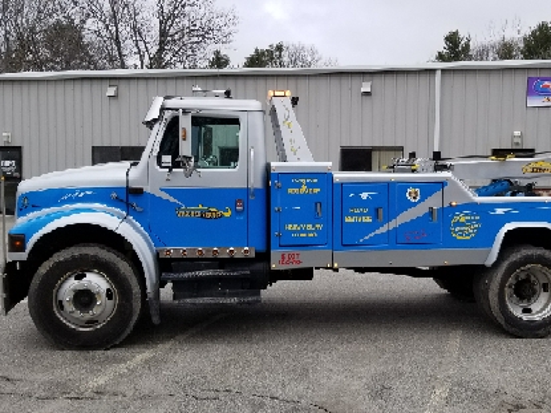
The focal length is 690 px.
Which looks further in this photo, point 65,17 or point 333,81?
point 65,17

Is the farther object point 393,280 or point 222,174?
point 393,280

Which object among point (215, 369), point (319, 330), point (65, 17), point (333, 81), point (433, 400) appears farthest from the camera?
point (65, 17)

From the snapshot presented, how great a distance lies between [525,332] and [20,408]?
184 inches

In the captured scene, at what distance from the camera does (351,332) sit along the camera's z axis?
722cm

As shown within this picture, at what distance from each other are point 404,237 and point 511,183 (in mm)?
1662

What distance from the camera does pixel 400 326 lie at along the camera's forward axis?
24.6 ft

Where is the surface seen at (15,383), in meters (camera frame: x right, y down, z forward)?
(-2.10, 1.43, 5.74)

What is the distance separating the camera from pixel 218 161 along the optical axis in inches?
265

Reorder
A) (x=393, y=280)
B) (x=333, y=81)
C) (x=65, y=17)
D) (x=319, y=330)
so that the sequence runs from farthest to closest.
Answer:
(x=65, y=17)
(x=333, y=81)
(x=393, y=280)
(x=319, y=330)

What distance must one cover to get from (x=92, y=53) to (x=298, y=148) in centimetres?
3211

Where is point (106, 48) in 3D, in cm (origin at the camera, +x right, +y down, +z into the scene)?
(-892, -840, 3727)

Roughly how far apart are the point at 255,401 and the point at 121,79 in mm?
15986

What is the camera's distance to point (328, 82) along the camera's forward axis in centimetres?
1796

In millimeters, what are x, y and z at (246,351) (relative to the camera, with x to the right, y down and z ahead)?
(-275, 1377, 6565)

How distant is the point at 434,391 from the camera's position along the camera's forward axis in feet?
17.4

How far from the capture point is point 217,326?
763 centimetres

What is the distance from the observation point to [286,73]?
18320 mm

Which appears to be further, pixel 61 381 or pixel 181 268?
pixel 181 268

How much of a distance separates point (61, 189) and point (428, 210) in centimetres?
359

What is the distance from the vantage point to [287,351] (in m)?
6.53

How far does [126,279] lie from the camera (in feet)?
21.4

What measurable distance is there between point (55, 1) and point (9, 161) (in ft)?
65.5
